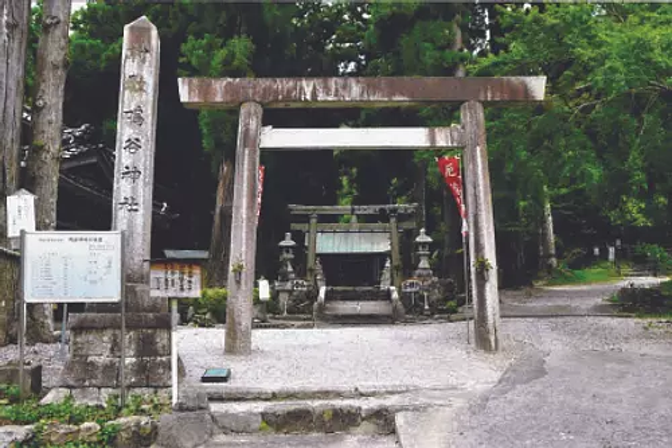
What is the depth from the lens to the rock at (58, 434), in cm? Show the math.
Opposite edges: (42, 433), (78, 435)
Actual span across the view ~ 28.8 cm
Span in the image = sqrt((78 - 42)**2 + (435 - 433)**2) = 36 px
Focal length ~ 570 px
Distance = focal length * actual span / span in the image = 570 * 28.8 / 36 = 456.0 cm
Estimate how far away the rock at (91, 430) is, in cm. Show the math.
Opposite edges: (79, 429), (100, 429)
Actual span across the view ~ 17.6 cm
Span in the image = 100 - 79 = 21 px
Distance = focal length * actual span / span in the image = 570 * 17.6 / 21 = 477.7 cm
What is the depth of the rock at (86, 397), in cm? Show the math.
Opposite edges: (72, 395), (104, 396)
Actual span across the view ~ 30.0 cm
Span in the image = sqrt((104 - 72)**2 + (396 - 395)**2) = 32 px
Distance = focal length * actual span / span in the image = 570 * 30.0 / 32 = 534.4 cm
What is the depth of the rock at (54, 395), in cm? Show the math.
Opposite edges: (42, 397), (70, 395)
Actual span across the view ~ 25.7 cm
Span in the image = sqrt((70 - 42)**2 + (397 - 395)**2) = 28 px
Distance = focal length * actual span / span in the image = 570 * 25.7 / 28 = 523.2 cm
